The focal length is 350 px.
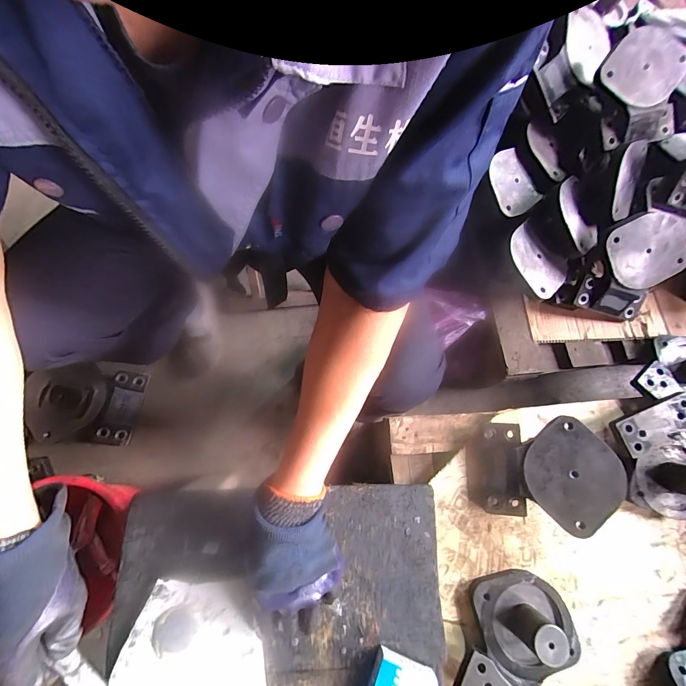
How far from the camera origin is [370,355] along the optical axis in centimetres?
29.6

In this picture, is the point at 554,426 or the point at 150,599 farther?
the point at 554,426

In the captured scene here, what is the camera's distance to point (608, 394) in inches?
29.58

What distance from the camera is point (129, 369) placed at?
0.722 metres

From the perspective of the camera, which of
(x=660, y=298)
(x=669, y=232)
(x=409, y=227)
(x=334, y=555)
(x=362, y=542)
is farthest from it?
(x=660, y=298)

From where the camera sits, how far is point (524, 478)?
53.1 centimetres

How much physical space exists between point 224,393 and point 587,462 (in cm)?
66.8

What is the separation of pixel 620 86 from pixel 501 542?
81.9 centimetres

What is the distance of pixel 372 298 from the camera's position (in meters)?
0.268

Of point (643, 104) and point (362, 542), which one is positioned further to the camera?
point (643, 104)

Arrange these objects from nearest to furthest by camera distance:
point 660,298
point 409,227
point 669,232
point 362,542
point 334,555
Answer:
point 409,227, point 334,555, point 362,542, point 669,232, point 660,298

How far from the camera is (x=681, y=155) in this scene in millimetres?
662

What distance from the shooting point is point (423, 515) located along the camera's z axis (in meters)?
0.428

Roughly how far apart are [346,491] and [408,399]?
16.0 centimetres

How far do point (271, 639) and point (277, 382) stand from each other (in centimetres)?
46.5

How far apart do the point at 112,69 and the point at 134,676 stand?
0.515m

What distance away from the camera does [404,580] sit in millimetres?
407

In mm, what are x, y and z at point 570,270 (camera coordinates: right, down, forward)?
(430, -137, 668)

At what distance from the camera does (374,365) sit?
0.306 metres

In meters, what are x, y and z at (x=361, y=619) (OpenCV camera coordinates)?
(0.020, 0.309, 0.394)

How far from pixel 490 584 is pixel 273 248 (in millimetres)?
573

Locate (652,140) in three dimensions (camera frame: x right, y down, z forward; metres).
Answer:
(0.572, -0.375, 0.652)
